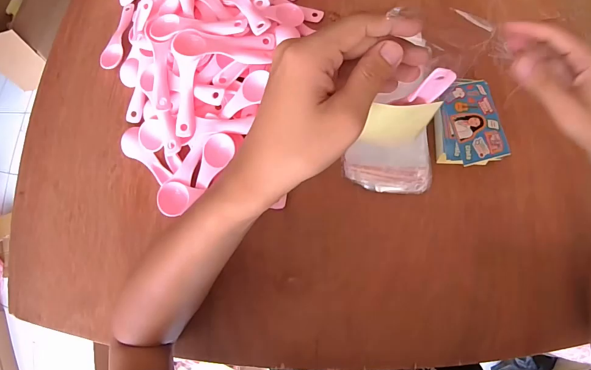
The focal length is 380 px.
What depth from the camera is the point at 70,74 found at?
18.58 inches

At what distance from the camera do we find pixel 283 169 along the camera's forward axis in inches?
8.61

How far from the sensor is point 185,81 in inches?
14.93

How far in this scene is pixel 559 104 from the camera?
0.218 meters

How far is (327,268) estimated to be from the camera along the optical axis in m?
0.385

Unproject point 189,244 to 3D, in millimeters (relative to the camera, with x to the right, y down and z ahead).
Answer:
(-75, 41, 253)

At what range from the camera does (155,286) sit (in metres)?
0.271

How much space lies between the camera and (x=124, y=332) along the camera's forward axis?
295 millimetres

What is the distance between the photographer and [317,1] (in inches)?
17.98

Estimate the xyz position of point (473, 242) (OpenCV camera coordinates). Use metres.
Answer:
(0.190, 0.064, 0.375)

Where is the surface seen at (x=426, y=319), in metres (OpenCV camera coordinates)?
(0.132, 0.142, 0.362)

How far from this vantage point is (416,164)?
1.244 feet
